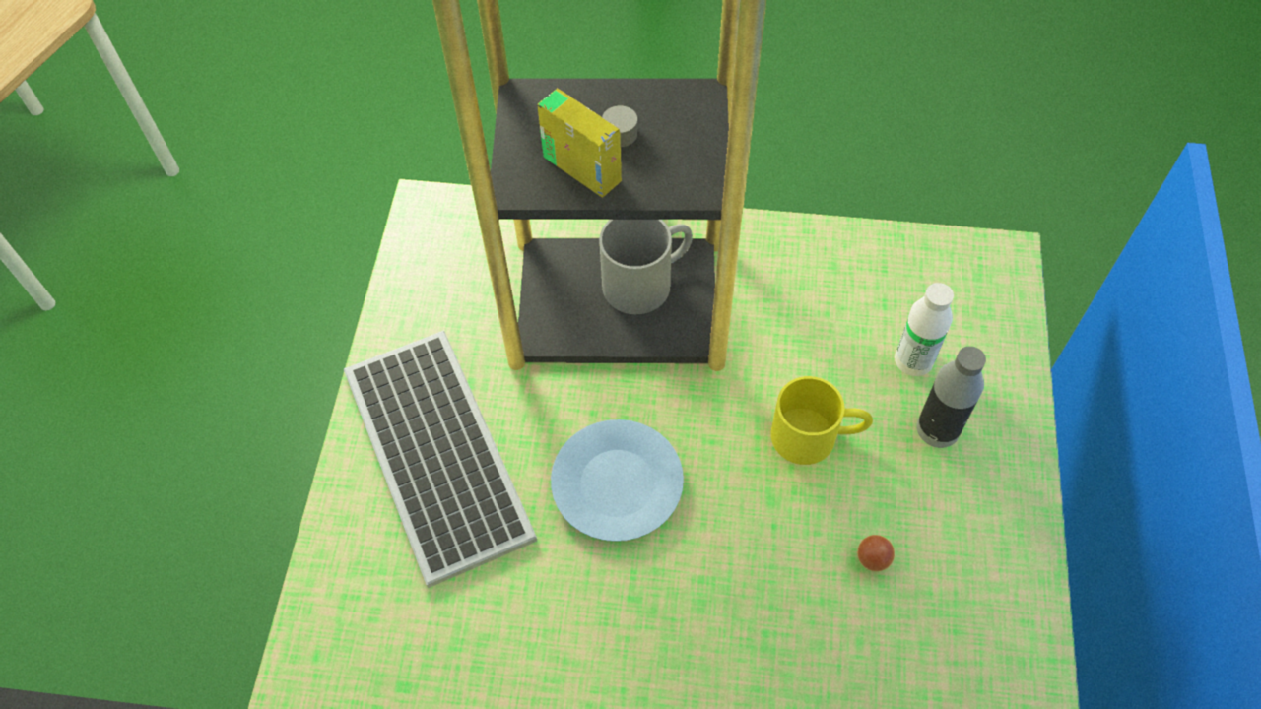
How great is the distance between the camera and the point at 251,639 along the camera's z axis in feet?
6.195

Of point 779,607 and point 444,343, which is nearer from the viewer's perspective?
point 779,607

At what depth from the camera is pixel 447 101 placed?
2.502 metres

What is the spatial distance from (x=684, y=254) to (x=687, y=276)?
0.034 meters

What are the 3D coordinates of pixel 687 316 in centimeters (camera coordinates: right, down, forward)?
(7.0, -4.7, 140.9)

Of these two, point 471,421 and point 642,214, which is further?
point 471,421

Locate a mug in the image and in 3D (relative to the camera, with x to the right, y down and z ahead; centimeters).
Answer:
(812, 416), at (21.5, 7.3, 134.9)

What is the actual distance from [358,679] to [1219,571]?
0.892 meters

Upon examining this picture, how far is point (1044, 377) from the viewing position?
1.376m

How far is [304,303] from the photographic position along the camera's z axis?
7.324 feet

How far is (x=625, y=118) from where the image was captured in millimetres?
1169

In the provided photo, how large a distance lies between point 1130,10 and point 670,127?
189.1 cm

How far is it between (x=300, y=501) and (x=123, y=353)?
0.496 meters

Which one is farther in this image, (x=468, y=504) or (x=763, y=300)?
(x=763, y=300)

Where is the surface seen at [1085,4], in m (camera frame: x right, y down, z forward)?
(1.050, -0.809, 2.632)

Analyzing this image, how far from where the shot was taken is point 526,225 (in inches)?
56.72

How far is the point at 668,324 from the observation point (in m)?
1.404

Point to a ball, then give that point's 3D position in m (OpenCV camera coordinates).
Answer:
(876, 552), at (0.264, 0.213, 1.223)

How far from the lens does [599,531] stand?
4.154 feet
